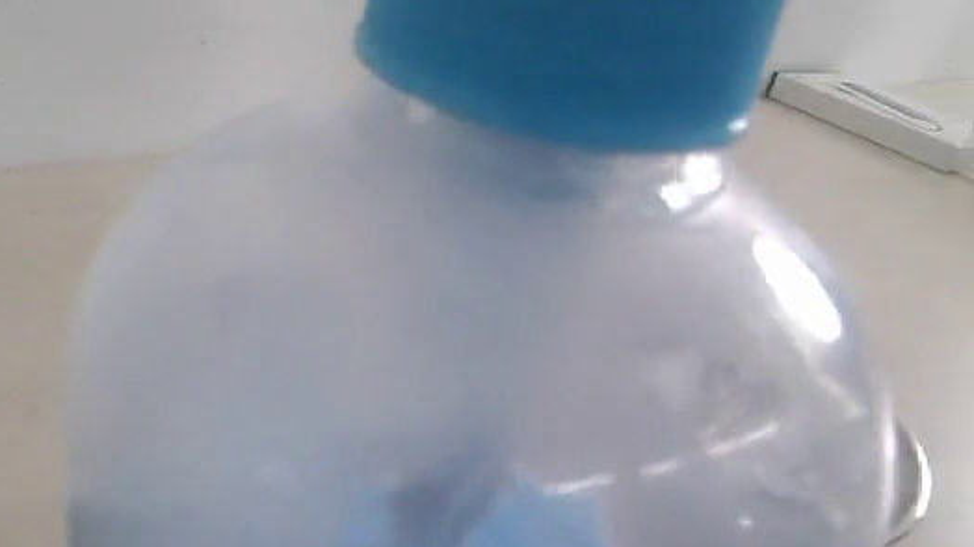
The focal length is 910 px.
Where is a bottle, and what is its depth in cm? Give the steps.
Pixel: (480, 421)
Edges: (69, 431), (891, 431)
Span in the image = 891 - 69 = 822 px
True span ≈ 34.2 cm
Distance from the camera = focal length · true span / span in the image = 910 · 34.2 / 822 = 37.9 cm
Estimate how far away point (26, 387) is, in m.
0.339
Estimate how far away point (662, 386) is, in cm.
40.5
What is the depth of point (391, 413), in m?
0.357
